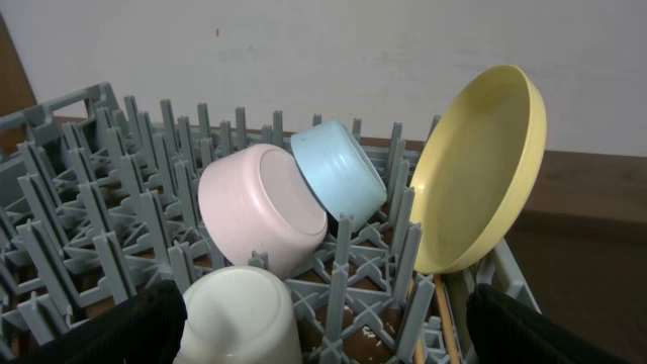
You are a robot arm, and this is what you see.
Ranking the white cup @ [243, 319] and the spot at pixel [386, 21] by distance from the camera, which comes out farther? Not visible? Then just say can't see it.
the spot at pixel [386, 21]
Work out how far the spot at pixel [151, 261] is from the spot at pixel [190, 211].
6.2 centimetres
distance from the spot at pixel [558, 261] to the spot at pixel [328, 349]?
28.0 centimetres
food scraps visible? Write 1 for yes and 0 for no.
0
